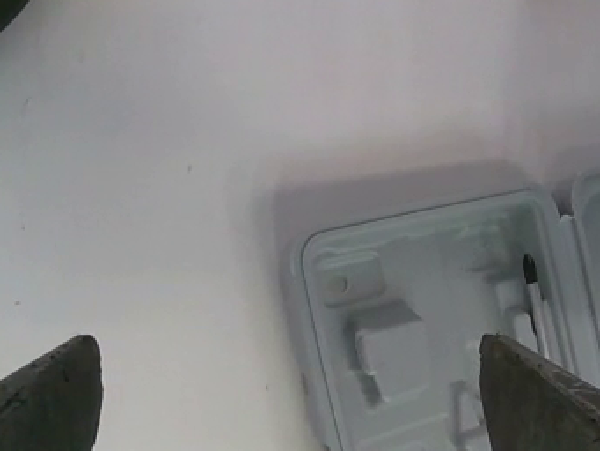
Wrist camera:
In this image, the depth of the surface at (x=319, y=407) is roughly 24.3 centimetres.
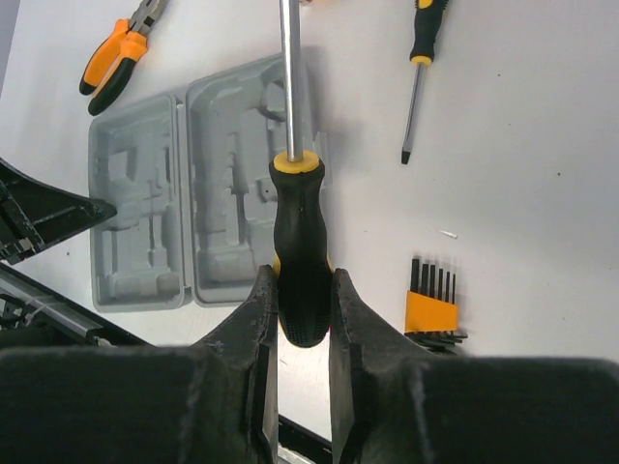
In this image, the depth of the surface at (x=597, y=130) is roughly 22.8 centimetres.
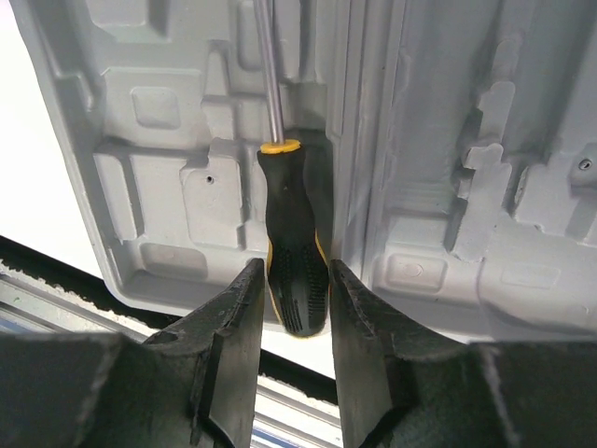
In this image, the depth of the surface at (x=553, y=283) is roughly 15.5 centimetres.
